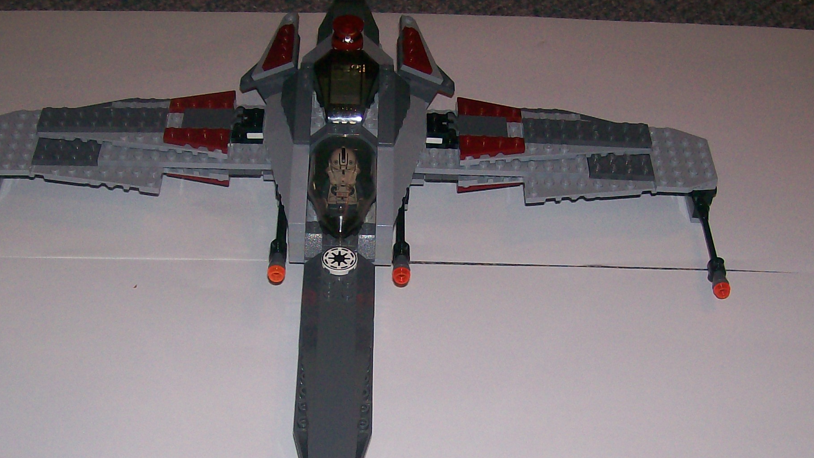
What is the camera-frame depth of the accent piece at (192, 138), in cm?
65.0
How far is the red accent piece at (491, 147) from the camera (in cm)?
65.1
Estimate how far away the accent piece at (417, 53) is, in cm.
69.5
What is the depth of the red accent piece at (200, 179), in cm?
65.9
